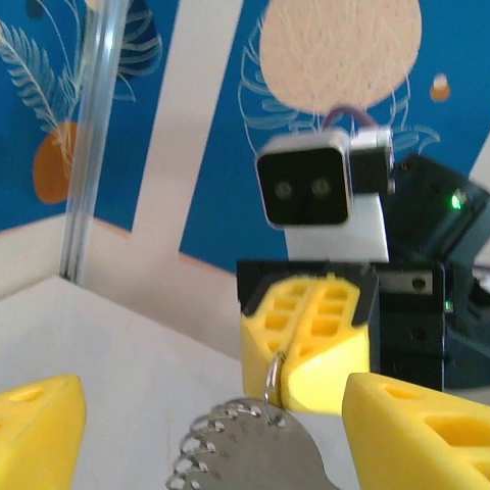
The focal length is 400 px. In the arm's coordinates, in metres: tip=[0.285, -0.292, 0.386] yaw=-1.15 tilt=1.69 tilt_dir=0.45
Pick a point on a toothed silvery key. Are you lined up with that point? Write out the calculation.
Toothed silvery key: at (238, 454)
Going straight down, the gripper lands: below the image
Gap right in the image ≈ 0.017 m
Gap up in the image ≈ 0.023 m
Image right, in the arm's axes = (cos(yaw), sin(yaw)) = (cos(-1.15), sin(-1.15)) = (0.408, -0.913)
Image up, in the arm's axes = (-sin(yaw), cos(yaw)) = (0.913, 0.408)
Move = gap right · image right + gap up · image up = 0.017 · (0.408, -0.913) + 0.023 · (0.913, 0.408) = (0.028, -0.006) m
Target = tip + move = (0.285, -0.292) + (0.028, -0.006) = (0.313, -0.298) m
Length of the move = √(0.028² + (-0.006)²) = 0.029 m
Lined up (within 0.02 m)? 0.029 ≥ 0.02, so no
